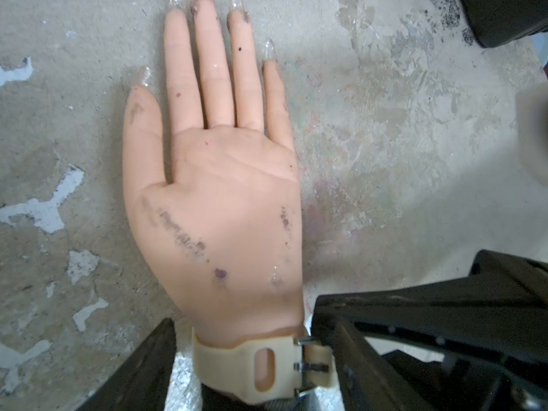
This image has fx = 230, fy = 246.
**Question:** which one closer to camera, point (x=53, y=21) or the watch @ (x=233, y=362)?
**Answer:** the watch @ (x=233, y=362)

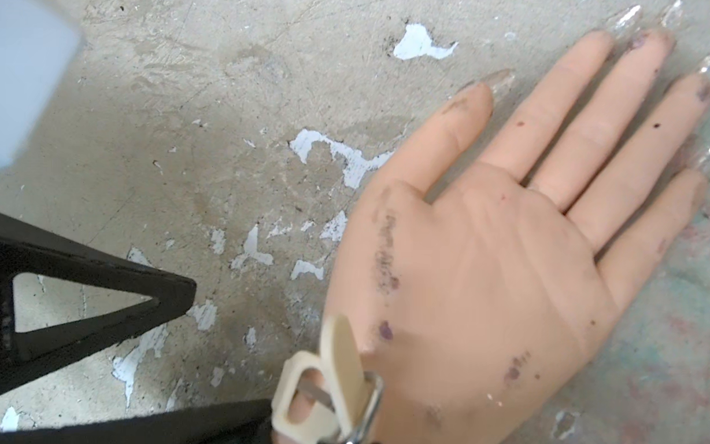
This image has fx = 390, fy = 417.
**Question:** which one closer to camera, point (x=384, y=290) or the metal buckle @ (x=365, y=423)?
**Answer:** the metal buckle @ (x=365, y=423)

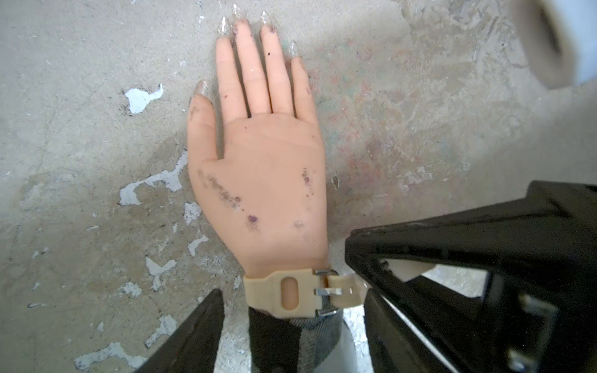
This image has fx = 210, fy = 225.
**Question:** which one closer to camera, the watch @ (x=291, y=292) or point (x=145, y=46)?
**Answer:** the watch @ (x=291, y=292)

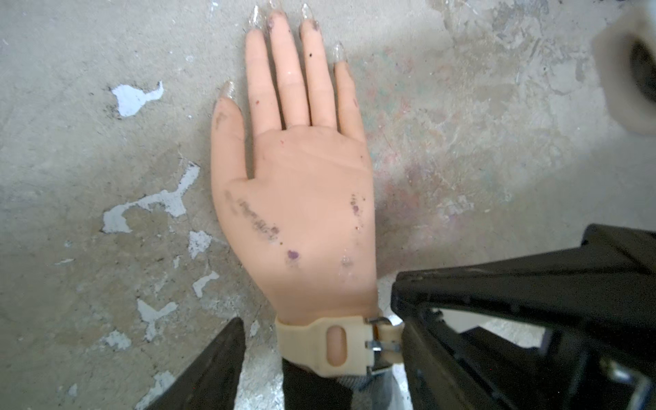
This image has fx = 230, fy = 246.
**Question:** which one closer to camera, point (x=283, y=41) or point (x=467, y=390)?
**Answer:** point (x=467, y=390)

